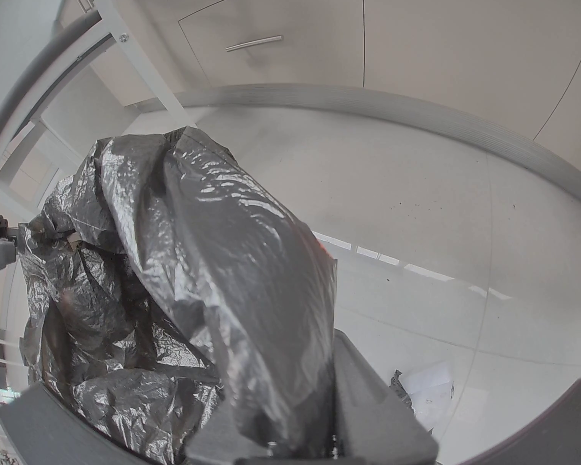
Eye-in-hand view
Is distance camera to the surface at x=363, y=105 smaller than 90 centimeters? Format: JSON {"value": true}
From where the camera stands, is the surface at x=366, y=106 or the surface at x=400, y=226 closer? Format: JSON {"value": "surface at x=400, y=226"}
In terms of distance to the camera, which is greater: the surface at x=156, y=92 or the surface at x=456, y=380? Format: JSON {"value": "surface at x=156, y=92"}
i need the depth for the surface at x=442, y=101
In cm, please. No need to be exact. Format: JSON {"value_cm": 27}
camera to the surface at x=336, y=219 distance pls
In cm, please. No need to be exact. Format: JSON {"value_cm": 35}
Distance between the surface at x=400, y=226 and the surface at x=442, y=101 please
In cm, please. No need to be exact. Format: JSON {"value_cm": 26}
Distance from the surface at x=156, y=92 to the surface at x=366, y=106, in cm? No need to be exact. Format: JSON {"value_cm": 46}
